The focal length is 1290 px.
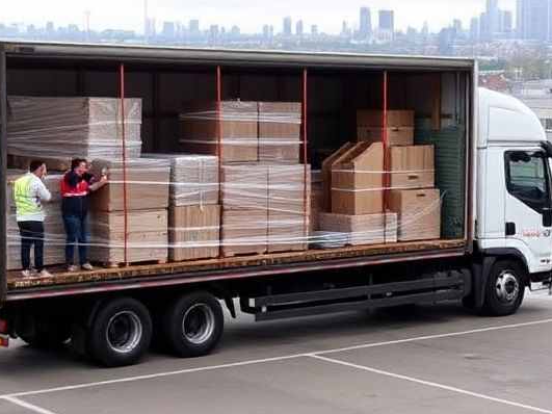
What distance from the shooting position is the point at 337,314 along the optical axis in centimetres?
1871

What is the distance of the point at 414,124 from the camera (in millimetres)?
17834

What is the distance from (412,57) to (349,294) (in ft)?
10.2

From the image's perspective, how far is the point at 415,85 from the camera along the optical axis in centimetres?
1803

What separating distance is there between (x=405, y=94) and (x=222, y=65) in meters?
4.29

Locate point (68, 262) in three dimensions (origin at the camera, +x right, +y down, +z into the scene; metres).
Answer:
(-2.27, 0.61, 13.98)

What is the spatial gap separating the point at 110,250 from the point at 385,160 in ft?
14.9

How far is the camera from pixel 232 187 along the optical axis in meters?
15.1

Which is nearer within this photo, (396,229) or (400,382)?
(400,382)

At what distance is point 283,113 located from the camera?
15853 mm

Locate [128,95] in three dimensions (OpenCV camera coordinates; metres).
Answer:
(-1.92, -1.45, 16.68)

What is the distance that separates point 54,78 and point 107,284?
126 inches

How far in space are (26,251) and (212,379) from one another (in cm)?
239

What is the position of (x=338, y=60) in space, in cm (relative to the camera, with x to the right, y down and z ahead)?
(75, -176, 1555)

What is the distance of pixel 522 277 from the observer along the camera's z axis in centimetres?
1857

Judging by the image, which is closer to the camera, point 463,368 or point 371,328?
point 463,368

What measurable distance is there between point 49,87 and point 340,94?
5.12m

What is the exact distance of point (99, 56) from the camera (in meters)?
13.3

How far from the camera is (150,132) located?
1688 centimetres

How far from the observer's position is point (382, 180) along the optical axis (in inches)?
666
